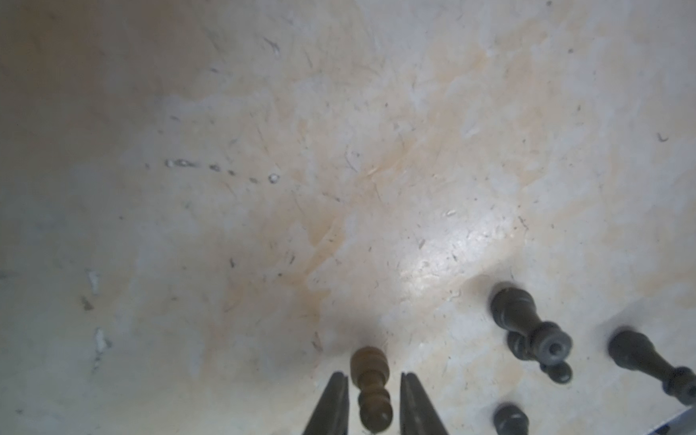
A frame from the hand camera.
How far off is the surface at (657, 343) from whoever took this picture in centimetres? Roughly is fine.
Around 11 centimeters
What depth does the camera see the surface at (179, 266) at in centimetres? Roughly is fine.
Around 9 centimeters
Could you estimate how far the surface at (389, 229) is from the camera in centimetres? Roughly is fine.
Around 9 centimeters
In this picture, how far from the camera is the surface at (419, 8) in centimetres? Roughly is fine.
Around 8 centimeters
